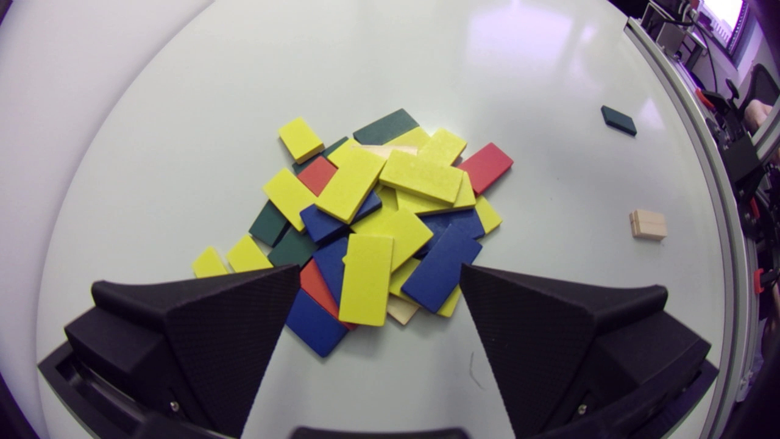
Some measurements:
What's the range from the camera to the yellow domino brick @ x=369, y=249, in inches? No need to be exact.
It's about 5 in away.
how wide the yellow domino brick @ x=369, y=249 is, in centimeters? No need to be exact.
Somewhere near 2 cm.
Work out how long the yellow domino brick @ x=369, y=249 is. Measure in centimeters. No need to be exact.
Roughly 4 cm at its longest.
